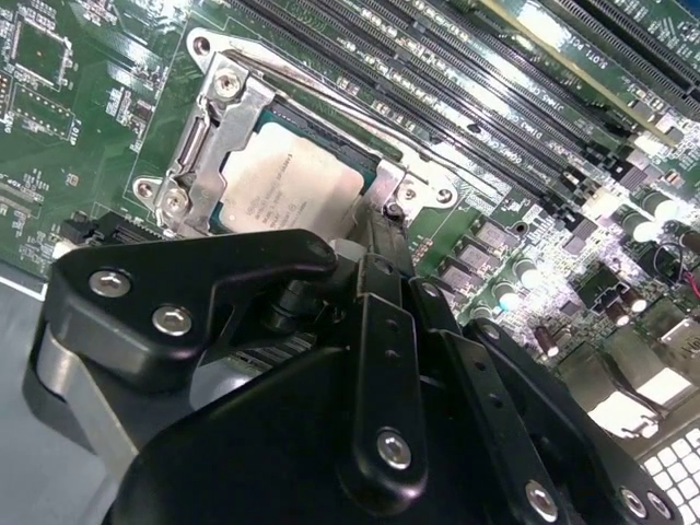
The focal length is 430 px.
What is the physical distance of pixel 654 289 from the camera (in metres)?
0.172

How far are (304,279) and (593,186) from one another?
0.328 feet

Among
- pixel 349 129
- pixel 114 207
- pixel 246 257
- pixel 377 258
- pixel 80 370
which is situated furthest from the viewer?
pixel 114 207

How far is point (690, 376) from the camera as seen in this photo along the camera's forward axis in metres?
0.161

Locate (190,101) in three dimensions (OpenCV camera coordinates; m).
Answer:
(-0.053, -0.054, 0.146)

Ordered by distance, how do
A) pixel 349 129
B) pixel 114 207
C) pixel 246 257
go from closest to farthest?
1. pixel 246 257
2. pixel 349 129
3. pixel 114 207

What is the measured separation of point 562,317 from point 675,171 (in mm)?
68

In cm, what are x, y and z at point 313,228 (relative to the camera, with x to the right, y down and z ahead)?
(-1.3, -1.2, 15.7)

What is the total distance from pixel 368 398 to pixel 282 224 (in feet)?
0.322

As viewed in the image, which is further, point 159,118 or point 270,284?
point 159,118

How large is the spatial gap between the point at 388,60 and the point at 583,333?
13.8 centimetres

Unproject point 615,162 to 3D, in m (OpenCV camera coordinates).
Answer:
(0.084, -0.031, 0.136)

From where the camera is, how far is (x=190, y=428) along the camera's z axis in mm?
60

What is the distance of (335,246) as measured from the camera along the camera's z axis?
12.8 centimetres

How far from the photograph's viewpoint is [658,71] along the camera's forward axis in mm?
127

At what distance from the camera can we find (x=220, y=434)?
0.061 m

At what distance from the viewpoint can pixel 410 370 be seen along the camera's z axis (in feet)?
0.268

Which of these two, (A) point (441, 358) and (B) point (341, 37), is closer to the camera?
(A) point (441, 358)

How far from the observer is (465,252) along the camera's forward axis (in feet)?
0.527

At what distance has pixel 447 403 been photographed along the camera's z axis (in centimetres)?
8.8

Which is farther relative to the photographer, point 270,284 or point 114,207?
point 114,207

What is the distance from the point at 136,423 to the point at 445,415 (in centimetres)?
5.5

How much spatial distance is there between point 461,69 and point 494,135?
24mm
